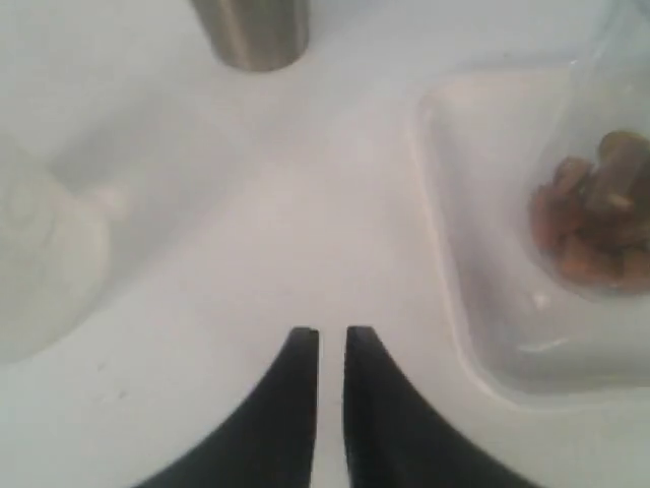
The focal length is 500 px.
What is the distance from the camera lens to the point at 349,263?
0.763ft

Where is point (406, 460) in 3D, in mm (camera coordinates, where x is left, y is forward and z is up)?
(-11, 66, -31)

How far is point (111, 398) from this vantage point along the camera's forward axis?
20.7 centimetres

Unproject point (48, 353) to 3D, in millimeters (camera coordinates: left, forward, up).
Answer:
(119, 217, -57)

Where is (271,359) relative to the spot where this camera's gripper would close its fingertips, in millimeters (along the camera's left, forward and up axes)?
(24, 93, -27)

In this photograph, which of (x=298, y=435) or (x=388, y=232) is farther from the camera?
(x=388, y=232)

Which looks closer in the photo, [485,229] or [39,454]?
[39,454]

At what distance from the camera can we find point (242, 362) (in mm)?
212

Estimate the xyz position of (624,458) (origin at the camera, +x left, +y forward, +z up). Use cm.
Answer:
(-11.7, 19.7, -9.2)

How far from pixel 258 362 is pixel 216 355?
1.8 cm

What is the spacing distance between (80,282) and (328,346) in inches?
6.64

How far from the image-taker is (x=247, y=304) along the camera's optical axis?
8.83 inches

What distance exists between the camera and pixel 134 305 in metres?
0.23

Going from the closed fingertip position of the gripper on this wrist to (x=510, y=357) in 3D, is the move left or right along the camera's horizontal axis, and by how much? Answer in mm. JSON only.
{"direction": "right", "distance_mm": 79}

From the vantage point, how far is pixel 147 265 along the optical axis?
0.772 feet

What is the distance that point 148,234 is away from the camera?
0.24 m

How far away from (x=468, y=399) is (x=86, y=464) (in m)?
0.15

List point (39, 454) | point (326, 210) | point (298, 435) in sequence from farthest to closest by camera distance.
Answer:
point (326, 210)
point (39, 454)
point (298, 435)

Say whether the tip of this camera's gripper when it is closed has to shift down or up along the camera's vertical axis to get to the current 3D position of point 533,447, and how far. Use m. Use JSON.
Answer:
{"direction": "down", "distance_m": 0.057}

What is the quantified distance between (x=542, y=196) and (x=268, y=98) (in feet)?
0.51

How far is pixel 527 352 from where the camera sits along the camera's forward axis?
221 millimetres

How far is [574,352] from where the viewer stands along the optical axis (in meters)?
0.22

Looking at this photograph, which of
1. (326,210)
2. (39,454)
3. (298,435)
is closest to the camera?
(298,435)

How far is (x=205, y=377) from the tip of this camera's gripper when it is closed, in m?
0.11

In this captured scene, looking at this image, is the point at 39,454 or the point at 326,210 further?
the point at 326,210

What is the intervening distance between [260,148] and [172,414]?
135 mm

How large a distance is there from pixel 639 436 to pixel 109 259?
9.46 inches
